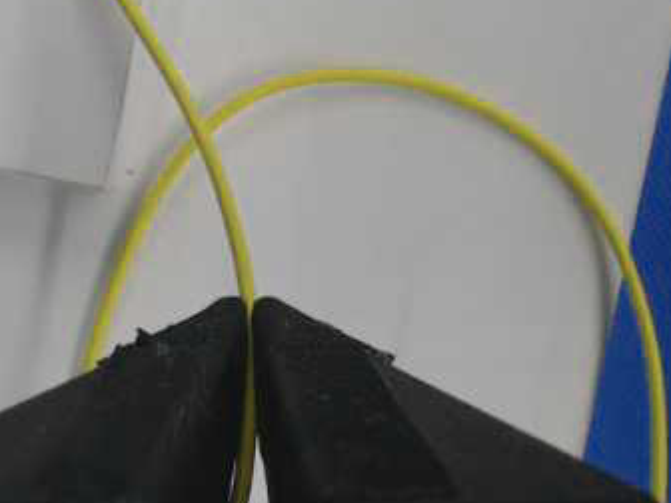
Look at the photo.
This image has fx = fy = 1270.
- Depth of the spot at pixel [20, 90] from the viewer?
- 19.3 centimeters
- Estimate how far the spot at pixel [280, 78] lies from the spot at pixel [296, 246] in the physical scene.
- 2.9 centimeters
- What's the camera depth reading for the spot at pixel [296, 246]?
- 22.3 centimeters
- Report the depth value at the spot at pixel [280, 78].
- 21.6 centimeters
- the depth at the spot at pixel [430, 378]?
- 22.8 centimeters
- From where this photo was taken, how far away is the spot at pixel [98, 114]?
- 19.5 centimeters
- What depth does the camera see the spot at pixel [100, 248] at?
- 21.6 centimeters
